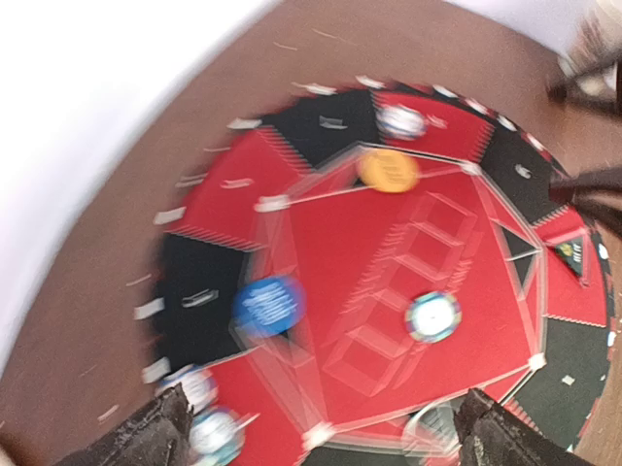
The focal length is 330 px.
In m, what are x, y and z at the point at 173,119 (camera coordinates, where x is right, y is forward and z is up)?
(-0.173, 0.341, 0.145)

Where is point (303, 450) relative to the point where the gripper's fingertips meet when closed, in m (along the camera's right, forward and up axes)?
(-0.014, 0.134, -0.115)

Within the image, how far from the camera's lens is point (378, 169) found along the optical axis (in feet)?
0.982

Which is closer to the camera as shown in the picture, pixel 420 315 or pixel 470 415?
pixel 470 415

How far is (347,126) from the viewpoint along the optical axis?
32.1 cm

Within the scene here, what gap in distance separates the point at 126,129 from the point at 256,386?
0.336 m

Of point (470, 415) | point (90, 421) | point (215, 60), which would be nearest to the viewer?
point (470, 415)

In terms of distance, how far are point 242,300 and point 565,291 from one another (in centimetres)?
30.4

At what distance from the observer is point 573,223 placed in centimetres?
27.8

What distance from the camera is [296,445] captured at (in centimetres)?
22.9

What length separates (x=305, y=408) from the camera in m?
0.239

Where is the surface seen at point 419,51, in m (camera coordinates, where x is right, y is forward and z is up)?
(0.129, 0.362, 0.247)

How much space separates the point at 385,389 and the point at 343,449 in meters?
0.061

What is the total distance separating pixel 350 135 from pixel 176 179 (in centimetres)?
18.5

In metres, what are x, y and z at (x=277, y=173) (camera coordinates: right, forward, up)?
(-0.041, 0.307, 0.067)

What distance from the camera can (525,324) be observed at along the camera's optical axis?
250mm

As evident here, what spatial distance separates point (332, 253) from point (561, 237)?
0.777 ft

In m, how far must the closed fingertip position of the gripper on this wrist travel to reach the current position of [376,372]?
0.167

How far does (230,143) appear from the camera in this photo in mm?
322

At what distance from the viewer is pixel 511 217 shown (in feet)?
0.927

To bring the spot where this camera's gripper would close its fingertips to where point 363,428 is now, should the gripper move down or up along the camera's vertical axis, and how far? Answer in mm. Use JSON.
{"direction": "down", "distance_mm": 96}

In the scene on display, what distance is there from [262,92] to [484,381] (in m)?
0.371

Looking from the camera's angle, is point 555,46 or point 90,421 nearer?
point 90,421

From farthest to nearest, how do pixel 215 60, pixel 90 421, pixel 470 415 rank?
1. pixel 215 60
2. pixel 90 421
3. pixel 470 415

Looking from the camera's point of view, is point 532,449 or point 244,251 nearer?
point 532,449

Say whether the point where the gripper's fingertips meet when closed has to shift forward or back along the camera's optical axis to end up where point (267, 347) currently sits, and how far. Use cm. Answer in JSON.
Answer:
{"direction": "forward", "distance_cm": 16.3}

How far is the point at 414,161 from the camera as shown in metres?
0.305
